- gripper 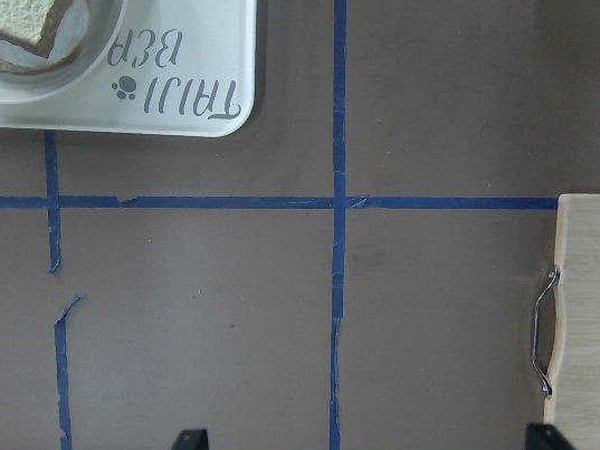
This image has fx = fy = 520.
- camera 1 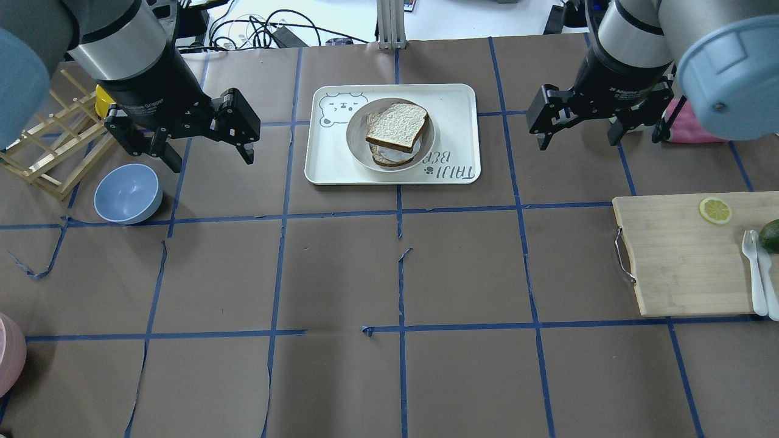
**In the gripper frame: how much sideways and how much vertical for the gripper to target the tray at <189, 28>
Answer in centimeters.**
Left: 12.5 centimeters; up: 21.6 centimeters

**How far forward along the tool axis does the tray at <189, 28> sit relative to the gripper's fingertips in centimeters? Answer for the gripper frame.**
28.6 centimeters

